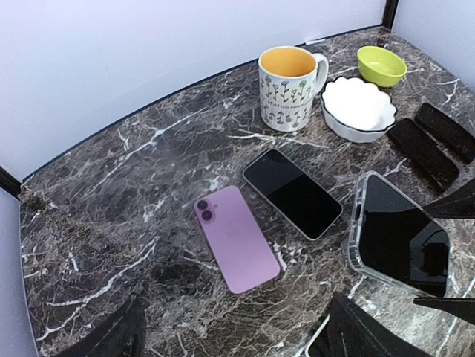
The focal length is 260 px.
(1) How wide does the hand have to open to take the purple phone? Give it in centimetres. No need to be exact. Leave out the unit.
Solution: 7
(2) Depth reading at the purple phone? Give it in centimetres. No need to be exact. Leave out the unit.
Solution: 31
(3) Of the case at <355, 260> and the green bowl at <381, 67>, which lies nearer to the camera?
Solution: case
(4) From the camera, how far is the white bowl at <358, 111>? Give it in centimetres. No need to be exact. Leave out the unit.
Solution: 41
